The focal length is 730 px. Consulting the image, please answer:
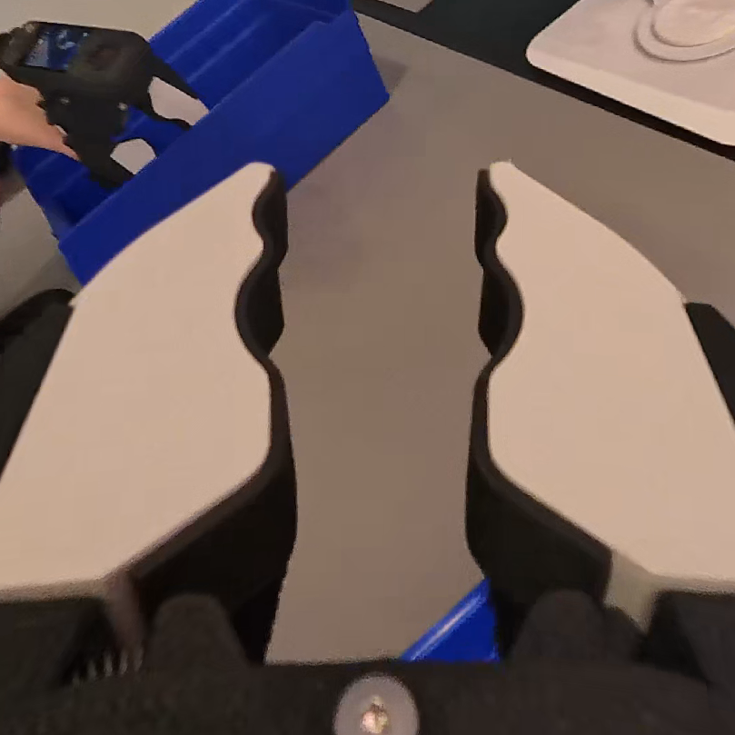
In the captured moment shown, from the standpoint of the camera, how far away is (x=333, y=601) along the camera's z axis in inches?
14.83

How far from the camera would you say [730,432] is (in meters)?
0.078

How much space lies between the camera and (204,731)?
0.186ft

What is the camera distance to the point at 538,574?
0.251 ft

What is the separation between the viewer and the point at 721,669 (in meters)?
0.062

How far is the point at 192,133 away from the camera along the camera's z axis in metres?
0.500
